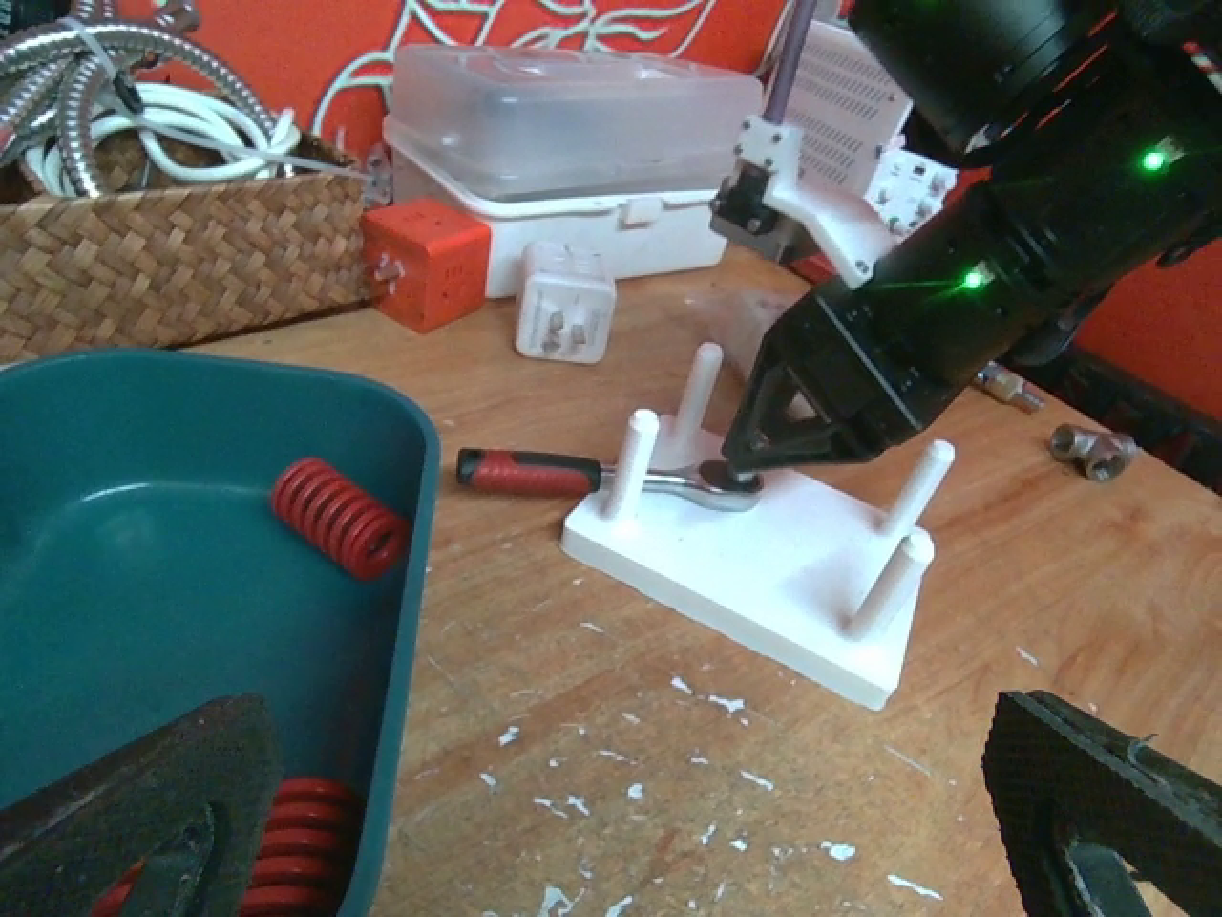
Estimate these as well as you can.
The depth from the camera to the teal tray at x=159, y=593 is 0.280 metres.
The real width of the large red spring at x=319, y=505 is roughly 0.029 metres.
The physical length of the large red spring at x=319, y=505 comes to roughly 0.058 metres.
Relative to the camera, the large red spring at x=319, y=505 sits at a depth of 0.298 metres.
